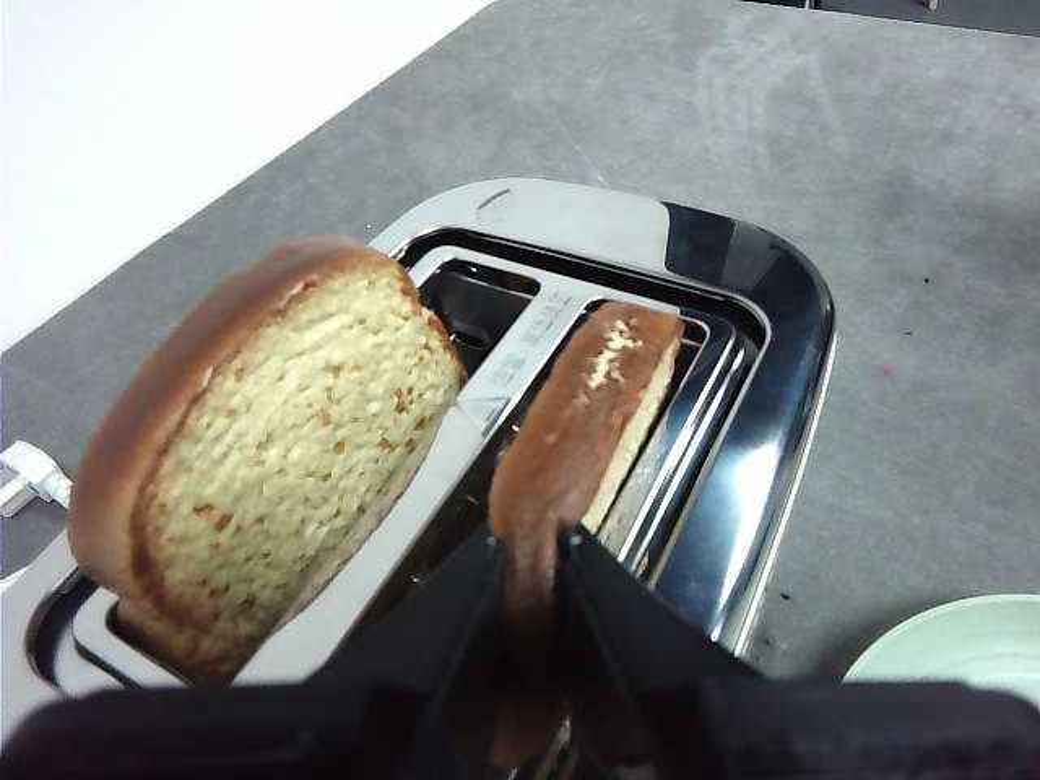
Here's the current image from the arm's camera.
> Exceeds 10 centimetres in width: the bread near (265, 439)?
Nope.
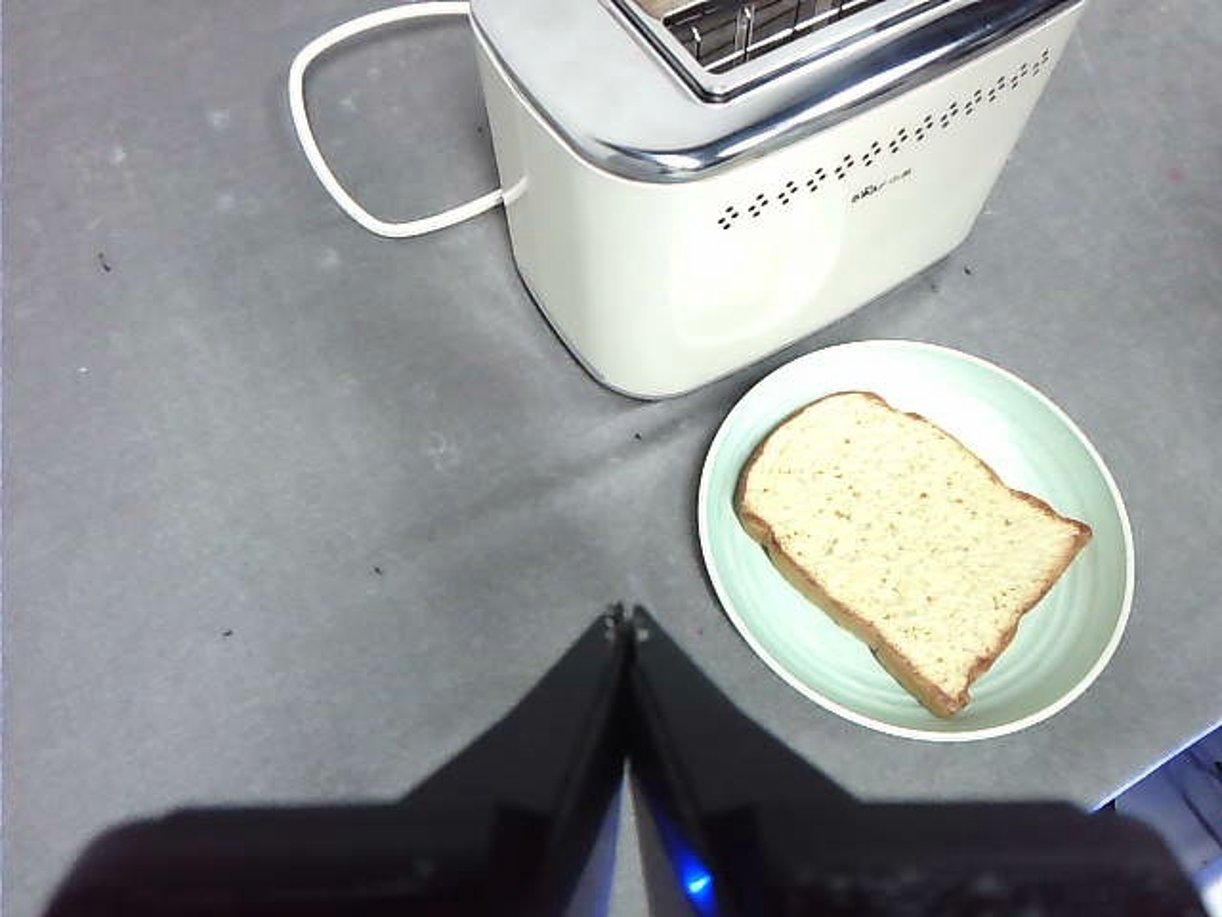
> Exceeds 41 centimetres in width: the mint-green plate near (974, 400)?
Nope.
